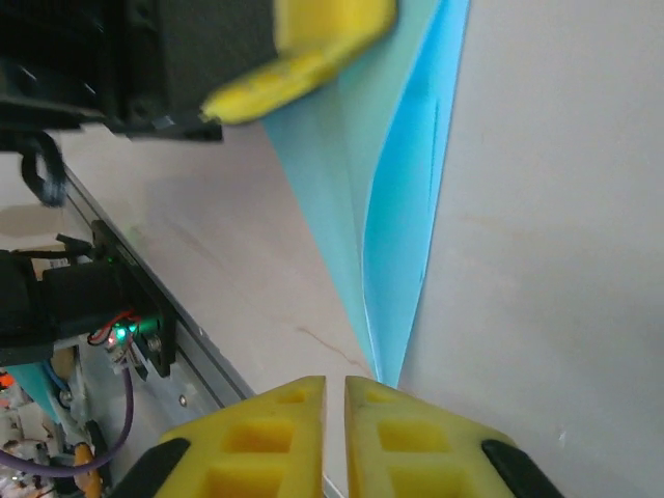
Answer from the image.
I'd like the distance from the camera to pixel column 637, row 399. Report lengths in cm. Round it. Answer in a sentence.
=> From where the picture was taken, pixel column 637, row 399 is about 9 centimeters away.
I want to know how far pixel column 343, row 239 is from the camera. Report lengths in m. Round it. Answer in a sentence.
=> The camera sees pixel column 343, row 239 at a depth of 0.16 meters.
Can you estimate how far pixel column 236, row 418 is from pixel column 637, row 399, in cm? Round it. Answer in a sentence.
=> The distance separating pixel column 637, row 399 and pixel column 236, row 418 is roughly 9 centimeters.
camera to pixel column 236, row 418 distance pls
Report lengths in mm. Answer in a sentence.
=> Pixel column 236, row 418 appears at a camera distance of 71 millimeters.
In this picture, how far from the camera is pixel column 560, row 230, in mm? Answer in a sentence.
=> Pixel column 560, row 230 sits 97 millimeters from the camera.
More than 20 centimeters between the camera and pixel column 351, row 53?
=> No.
